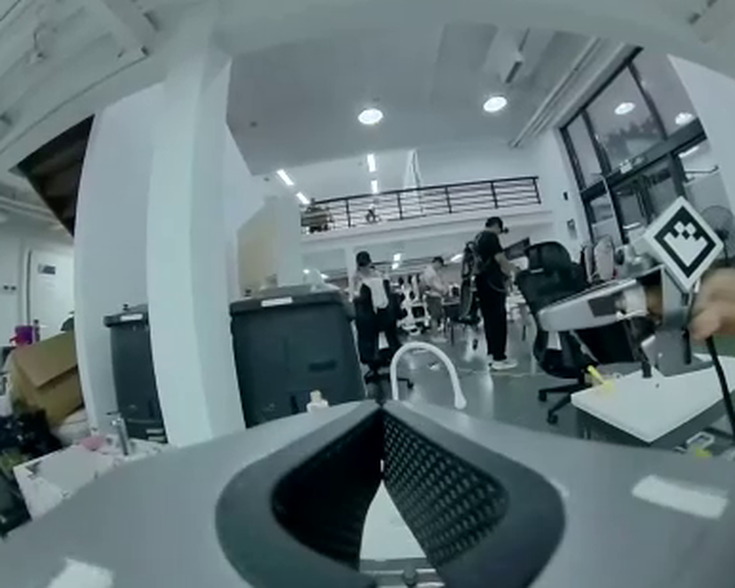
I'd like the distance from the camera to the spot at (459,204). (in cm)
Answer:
The spot at (459,204) lies at roughly 640.5 cm from the camera.
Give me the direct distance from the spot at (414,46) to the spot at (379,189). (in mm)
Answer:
The spot at (414,46) and the spot at (379,189) sit about 3272 mm from each other.
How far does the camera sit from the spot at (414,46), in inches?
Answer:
The range from the camera to the spot at (414,46) is 151.1 in.
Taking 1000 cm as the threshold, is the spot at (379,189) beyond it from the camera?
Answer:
no
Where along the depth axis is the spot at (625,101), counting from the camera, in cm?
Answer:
The camera sees the spot at (625,101) at a depth of 346.1 cm.
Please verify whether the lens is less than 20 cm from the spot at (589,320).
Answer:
no
